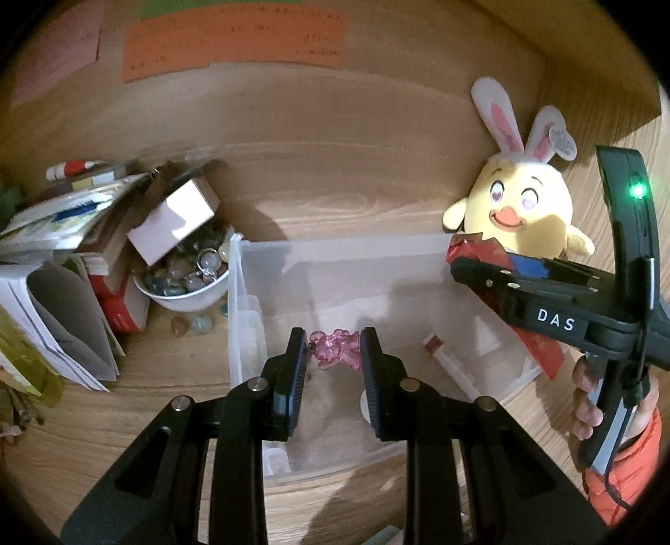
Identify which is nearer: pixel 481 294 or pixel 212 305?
pixel 481 294

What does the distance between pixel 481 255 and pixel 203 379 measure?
0.235 metres

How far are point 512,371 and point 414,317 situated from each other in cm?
12.6

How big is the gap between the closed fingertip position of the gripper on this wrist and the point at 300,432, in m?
0.089

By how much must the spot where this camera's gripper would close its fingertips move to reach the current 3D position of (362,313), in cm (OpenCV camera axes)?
(2.8, 0.8, 11.9)

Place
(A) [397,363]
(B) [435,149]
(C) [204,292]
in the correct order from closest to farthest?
(A) [397,363], (C) [204,292], (B) [435,149]

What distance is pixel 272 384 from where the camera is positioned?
0.264 ft

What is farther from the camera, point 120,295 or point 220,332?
point 220,332

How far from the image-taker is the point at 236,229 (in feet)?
0.876

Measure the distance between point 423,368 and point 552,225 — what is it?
0.719ft

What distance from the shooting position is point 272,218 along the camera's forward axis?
276 millimetres

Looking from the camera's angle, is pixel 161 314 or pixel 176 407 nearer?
pixel 176 407

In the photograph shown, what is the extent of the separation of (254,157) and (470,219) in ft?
0.891

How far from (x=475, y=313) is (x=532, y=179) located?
6.81 inches

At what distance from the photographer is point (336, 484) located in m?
0.130

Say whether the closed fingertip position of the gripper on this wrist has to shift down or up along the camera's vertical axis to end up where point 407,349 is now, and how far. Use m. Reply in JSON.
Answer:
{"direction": "down", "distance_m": 0.038}

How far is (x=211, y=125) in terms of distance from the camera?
0.188m

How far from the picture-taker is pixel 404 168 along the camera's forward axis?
28.5 centimetres

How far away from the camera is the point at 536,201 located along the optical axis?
216 millimetres

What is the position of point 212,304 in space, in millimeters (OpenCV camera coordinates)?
(-108, 30, 207)

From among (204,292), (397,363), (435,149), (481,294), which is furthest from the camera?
(435,149)

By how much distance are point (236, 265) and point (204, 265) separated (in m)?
0.046

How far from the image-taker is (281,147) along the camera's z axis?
22.7 centimetres

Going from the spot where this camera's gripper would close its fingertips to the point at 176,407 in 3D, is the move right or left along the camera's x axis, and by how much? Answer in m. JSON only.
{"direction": "left", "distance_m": 0.049}

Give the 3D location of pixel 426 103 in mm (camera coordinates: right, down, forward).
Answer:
(103, -189, 232)

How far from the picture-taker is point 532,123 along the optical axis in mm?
263

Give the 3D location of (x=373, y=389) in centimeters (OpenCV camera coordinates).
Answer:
(1.3, 4.0, 8.0)
